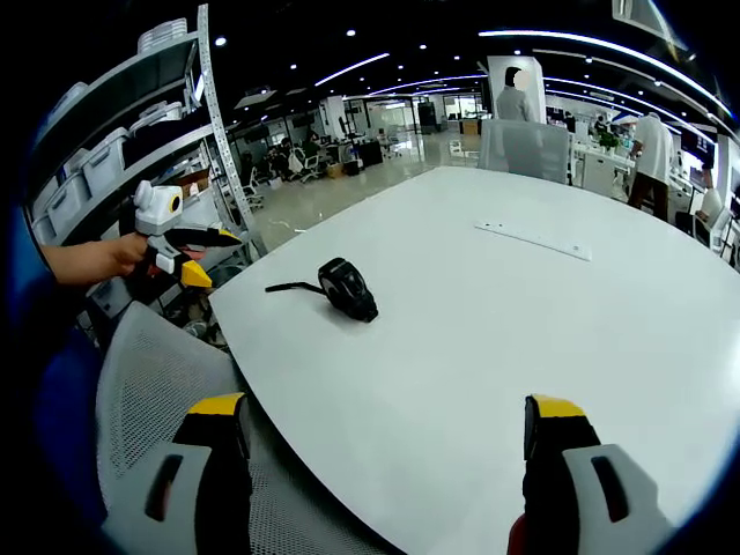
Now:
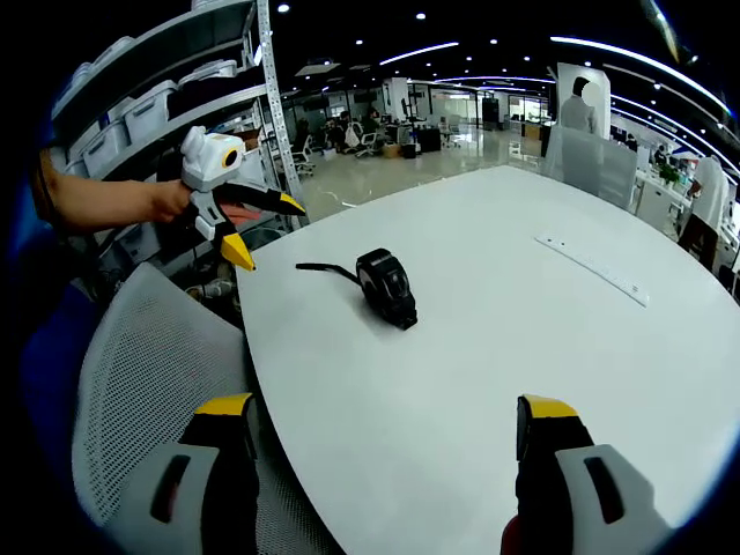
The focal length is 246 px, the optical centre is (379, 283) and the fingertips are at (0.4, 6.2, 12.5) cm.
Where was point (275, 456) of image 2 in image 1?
[283, 455]
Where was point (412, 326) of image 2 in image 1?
[374, 318]
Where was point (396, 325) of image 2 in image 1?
[360, 319]
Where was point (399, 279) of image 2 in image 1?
[355, 279]
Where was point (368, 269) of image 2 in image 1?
[329, 277]
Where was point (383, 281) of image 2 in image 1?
[342, 283]
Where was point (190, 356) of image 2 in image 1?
[190, 380]
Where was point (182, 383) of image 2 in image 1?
[189, 400]
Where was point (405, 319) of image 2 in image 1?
[367, 313]
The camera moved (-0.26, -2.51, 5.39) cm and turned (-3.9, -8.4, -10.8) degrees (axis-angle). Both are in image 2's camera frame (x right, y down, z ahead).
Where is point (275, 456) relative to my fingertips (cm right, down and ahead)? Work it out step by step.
Same point in image 1: (283, 455)
Lens distortion: too large to triangulate
Estimated depth ≈ 21.2 cm
Right of the camera ≈ -12.0 cm
Down from the camera ≈ 19.8 cm
From the fingertips = (right, down, depth) - fingertips = (-12.0, 19.8, 21.2) - (0.4, 6.2, 12.5) = (-12.4, 13.6, 8.7) cm
Between the fingers? no
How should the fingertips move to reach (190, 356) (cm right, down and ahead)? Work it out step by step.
Same point in image 1: (190, 380)
Lens distortion: too large to triangulate
Estimated depth ≈ 21.9 cm
Right of the camera ≈ -22.6 cm
Down from the camera ≈ 8.7 cm
From the fingertips = (right, down, depth) - fingertips = (-22.6, 8.7, 21.9) - (0.4, 6.2, 12.5) = (-23.0, 2.5, 9.4) cm
Between the fingers? no
